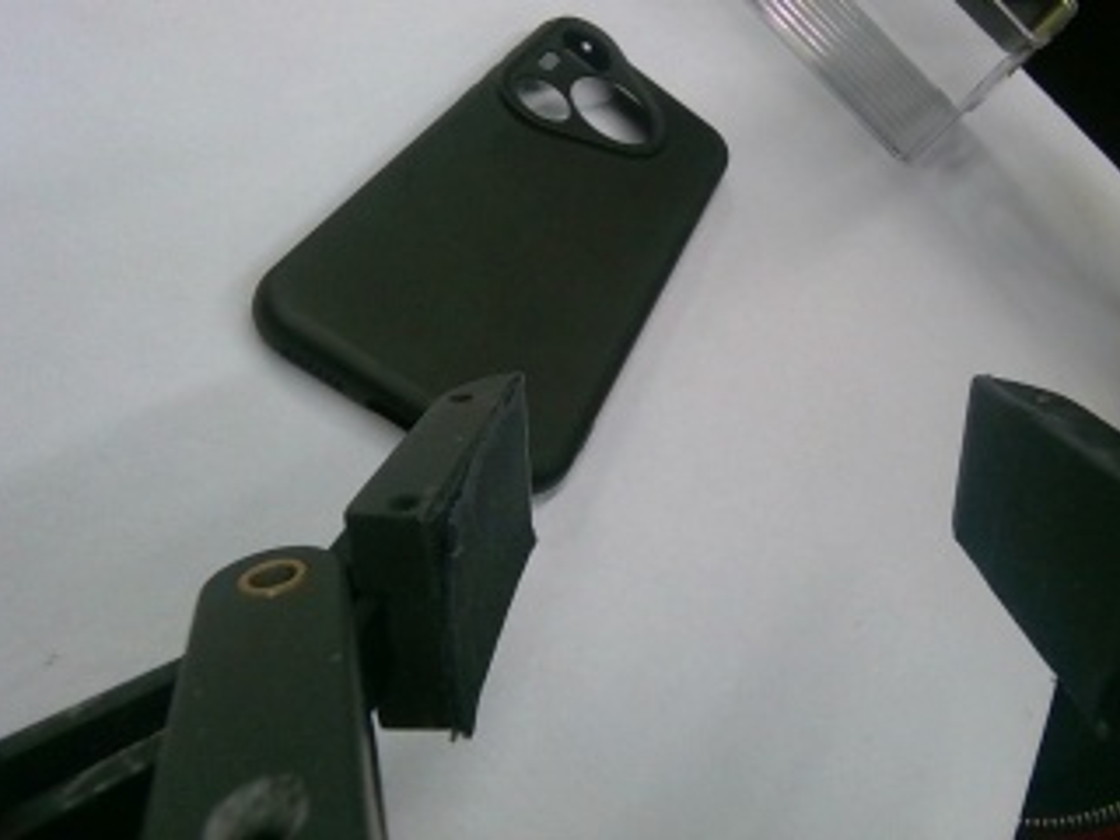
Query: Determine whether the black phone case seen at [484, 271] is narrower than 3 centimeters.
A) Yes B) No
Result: B
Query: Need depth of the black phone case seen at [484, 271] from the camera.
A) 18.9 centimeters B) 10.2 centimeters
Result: A
